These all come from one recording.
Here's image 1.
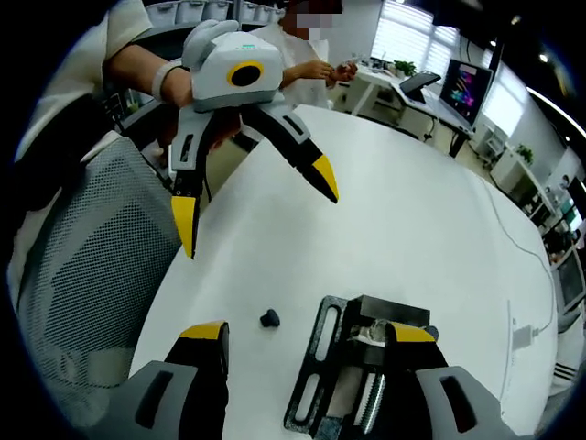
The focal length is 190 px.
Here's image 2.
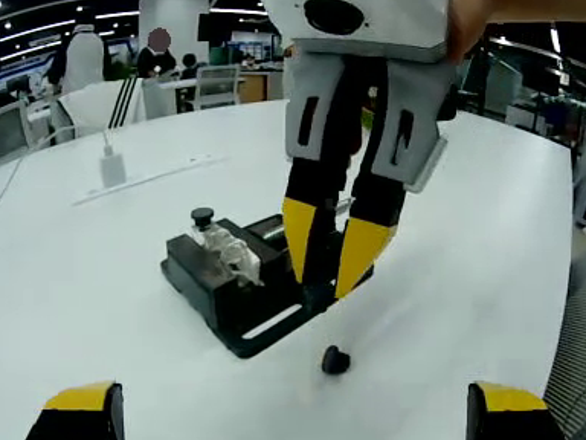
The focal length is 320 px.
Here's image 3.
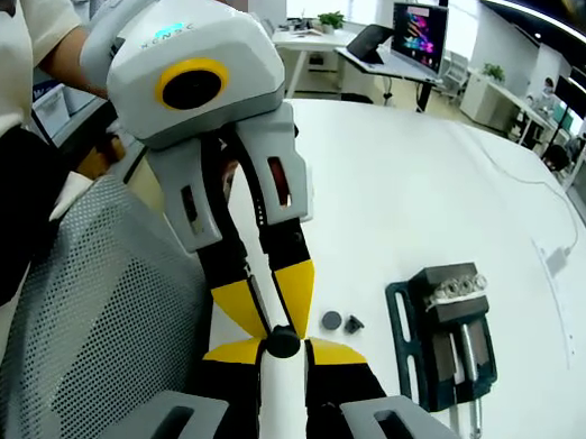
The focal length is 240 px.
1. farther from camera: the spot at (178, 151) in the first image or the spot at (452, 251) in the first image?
The spot at (452, 251) in the first image.
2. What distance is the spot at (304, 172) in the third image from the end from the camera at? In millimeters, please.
184 millimeters.
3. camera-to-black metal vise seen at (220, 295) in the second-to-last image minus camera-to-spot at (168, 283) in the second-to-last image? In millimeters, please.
-63 millimeters.
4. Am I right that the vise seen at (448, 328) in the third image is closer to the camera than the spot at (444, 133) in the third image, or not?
Yes.
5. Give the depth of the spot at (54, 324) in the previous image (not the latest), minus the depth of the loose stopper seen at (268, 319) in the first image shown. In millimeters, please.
41 millimeters.
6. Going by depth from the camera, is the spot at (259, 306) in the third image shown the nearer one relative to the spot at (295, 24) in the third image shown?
Yes.
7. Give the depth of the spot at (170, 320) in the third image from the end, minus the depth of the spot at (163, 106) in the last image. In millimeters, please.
88 millimeters.
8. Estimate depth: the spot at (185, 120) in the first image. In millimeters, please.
122 millimeters.
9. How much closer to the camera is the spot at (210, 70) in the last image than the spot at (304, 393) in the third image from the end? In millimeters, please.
72 millimeters.
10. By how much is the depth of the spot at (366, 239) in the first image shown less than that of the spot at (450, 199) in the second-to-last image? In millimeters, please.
209 millimeters.
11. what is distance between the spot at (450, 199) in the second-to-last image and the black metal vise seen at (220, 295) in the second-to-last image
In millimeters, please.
386 millimeters.
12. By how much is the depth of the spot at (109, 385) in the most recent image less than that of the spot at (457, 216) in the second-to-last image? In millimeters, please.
290 millimeters.
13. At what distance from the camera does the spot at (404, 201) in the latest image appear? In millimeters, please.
322 millimeters.
